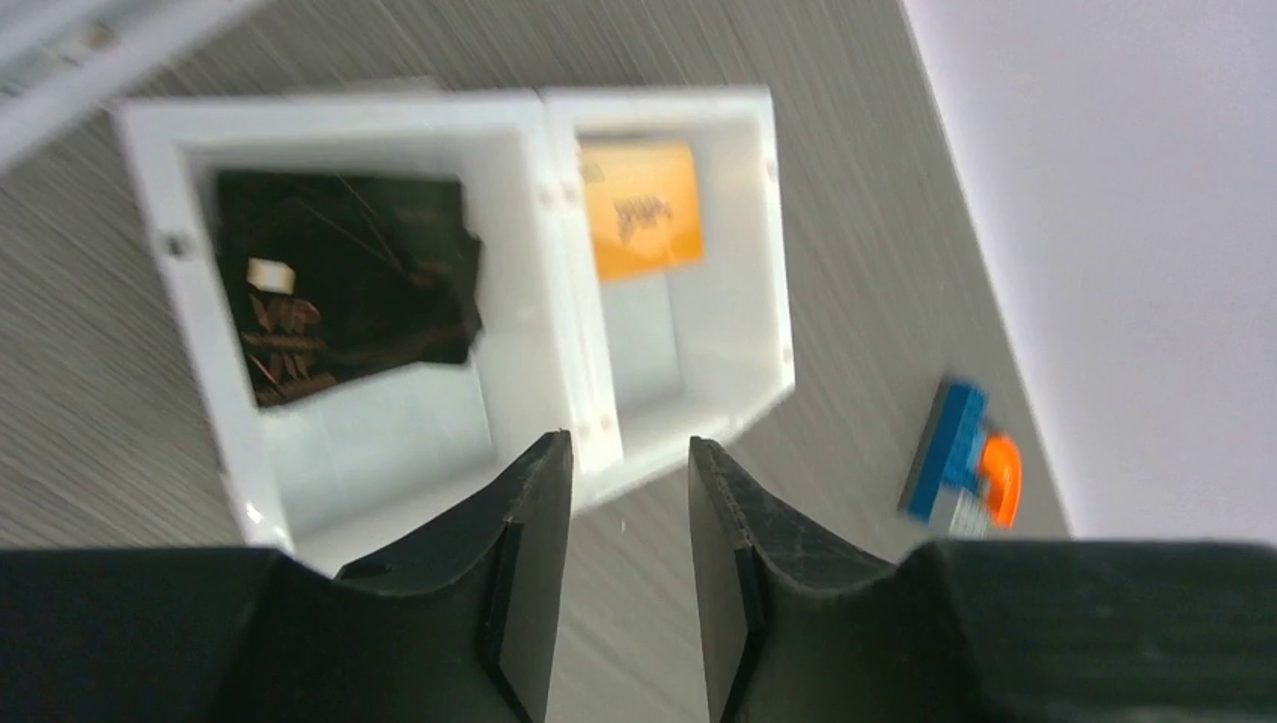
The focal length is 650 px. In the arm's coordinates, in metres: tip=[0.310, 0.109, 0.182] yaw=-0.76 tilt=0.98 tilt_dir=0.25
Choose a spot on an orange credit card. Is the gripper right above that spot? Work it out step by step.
Orange credit card: pixel (640, 173)
Where the gripper would land: (388, 377)
Offset right in the picture ~ 0.103 m
Offset up in the picture ~ 0.091 m
Picture right, in the arm's axes = (cos(yaw), sin(yaw)) = (cos(-0.76), sin(-0.76)) = (0.725, -0.689)
Picture up, in the arm's axes = (-sin(yaw), cos(yaw)) = (0.689, 0.725)
Move = offset right * picture right + offset up * picture up = 0.103 * (0.725, -0.689) + 0.091 * (0.689, 0.725) = (0.137, -0.005) m
Goal = tip + move = (0.310, 0.109) + (0.137, -0.005) = (0.447, 0.104) m
Length of the move = sqrt(0.137**2 + (-0.005)**2) = 0.137 m
Lined up (within 0.02 m)? 0.137 >= 0.02, so no
